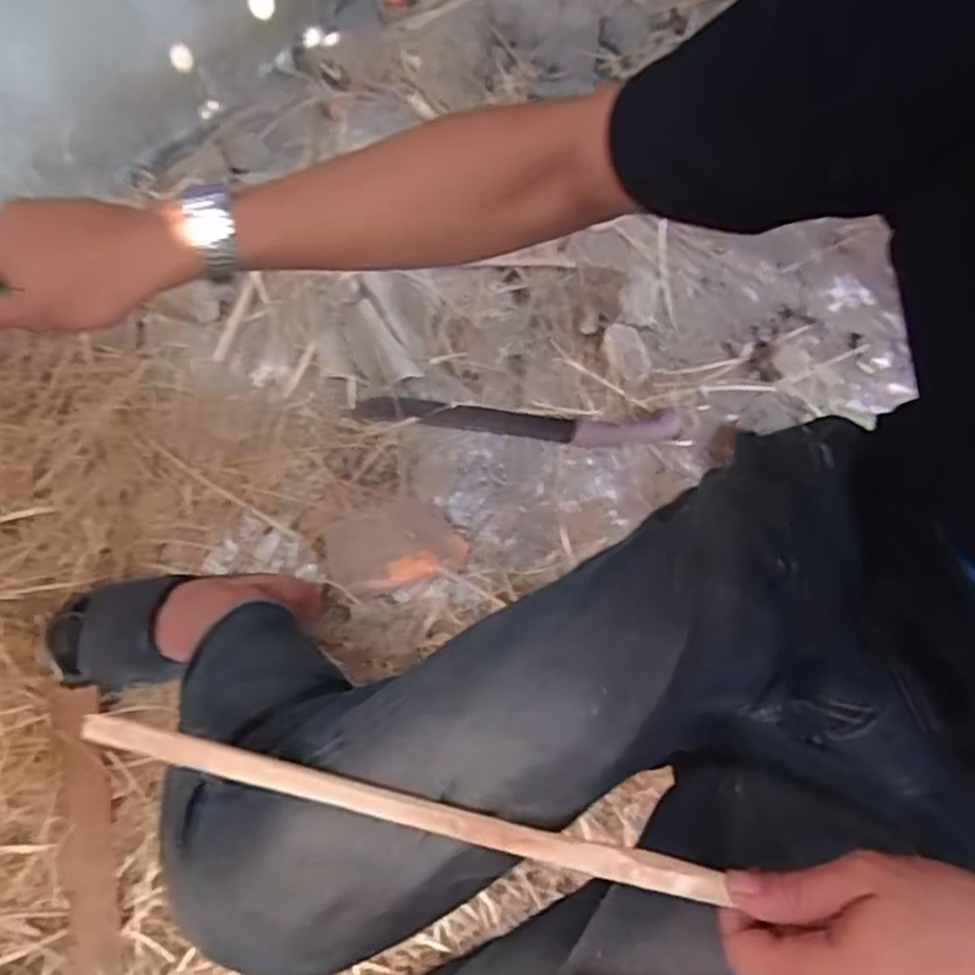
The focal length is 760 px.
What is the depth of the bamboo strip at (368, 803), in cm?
36.2
